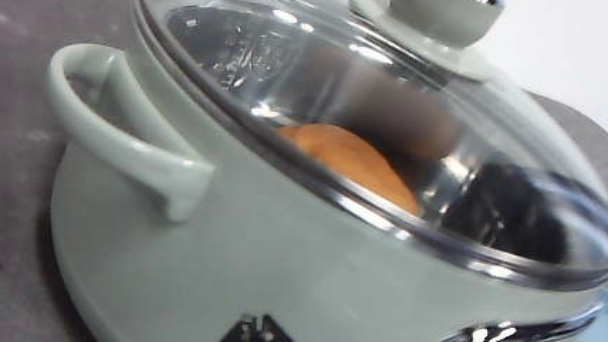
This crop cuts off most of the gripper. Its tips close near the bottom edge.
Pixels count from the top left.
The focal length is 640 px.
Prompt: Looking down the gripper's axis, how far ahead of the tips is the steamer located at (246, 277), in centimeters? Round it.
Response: Approximately 8 centimeters.

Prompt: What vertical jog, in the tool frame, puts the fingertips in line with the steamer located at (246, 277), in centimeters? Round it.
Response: 3 centimeters down.

